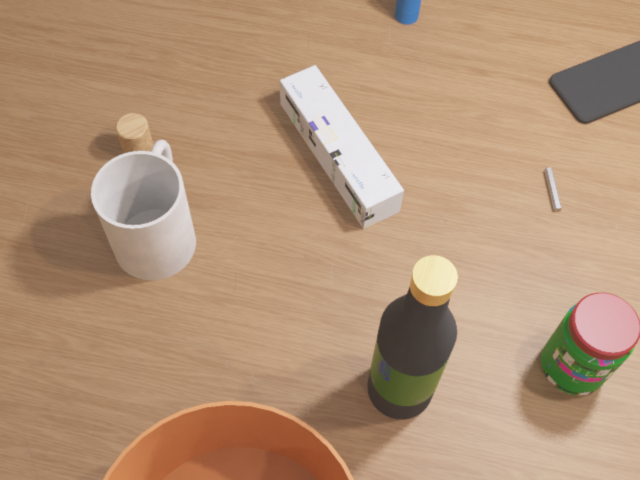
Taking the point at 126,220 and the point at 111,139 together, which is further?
the point at 111,139

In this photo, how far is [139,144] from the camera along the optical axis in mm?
857

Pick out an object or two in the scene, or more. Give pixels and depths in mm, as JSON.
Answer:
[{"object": "bottle", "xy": [414, 342], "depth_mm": 617}, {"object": "jar", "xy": [590, 343], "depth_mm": 683}]

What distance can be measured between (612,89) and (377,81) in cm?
25.9

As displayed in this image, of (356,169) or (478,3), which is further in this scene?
(478,3)

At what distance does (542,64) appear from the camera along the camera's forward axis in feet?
3.130

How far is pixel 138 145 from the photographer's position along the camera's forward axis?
85.7 centimetres

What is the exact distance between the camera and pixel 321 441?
628mm

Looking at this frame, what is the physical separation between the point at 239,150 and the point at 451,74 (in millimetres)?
256

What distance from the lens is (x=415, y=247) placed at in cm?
83.8

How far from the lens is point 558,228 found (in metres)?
0.852

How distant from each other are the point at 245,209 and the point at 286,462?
26.1 cm

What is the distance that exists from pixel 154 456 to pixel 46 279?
237 mm

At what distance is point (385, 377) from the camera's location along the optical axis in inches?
26.86

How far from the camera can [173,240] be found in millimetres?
770

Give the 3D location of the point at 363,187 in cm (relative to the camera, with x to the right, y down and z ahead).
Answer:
(4.2, -5.1, 82.1)

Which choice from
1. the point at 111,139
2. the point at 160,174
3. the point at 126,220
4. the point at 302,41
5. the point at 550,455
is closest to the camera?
the point at 550,455

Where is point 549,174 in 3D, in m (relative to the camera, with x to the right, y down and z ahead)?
(0.238, -0.068, 0.874)
